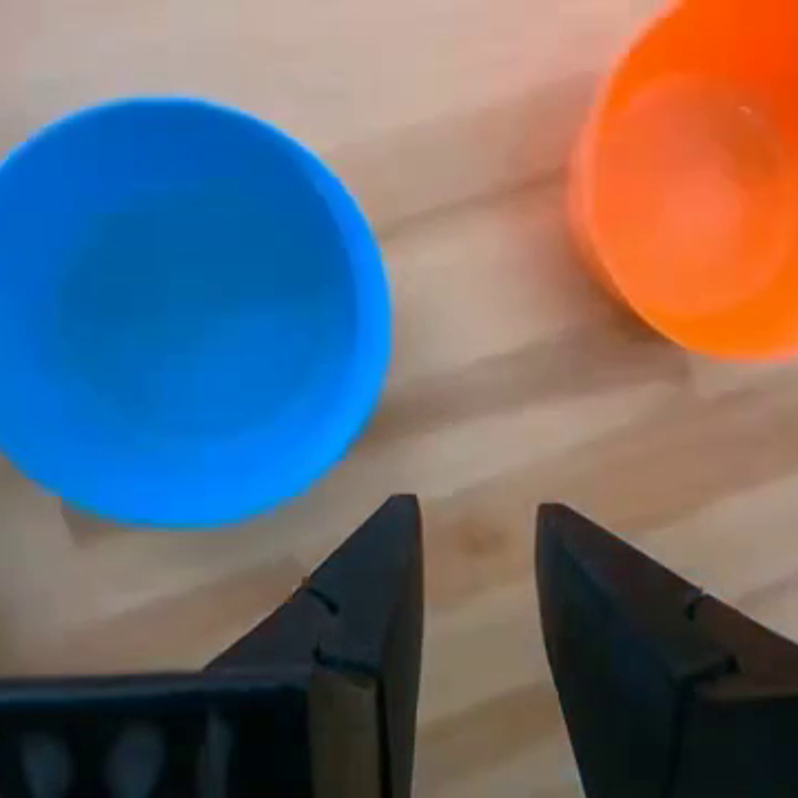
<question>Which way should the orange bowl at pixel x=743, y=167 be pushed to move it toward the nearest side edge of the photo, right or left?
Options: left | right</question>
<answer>right</answer>
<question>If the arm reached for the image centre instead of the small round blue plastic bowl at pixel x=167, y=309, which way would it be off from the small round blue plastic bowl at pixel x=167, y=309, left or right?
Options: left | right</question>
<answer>right</answer>
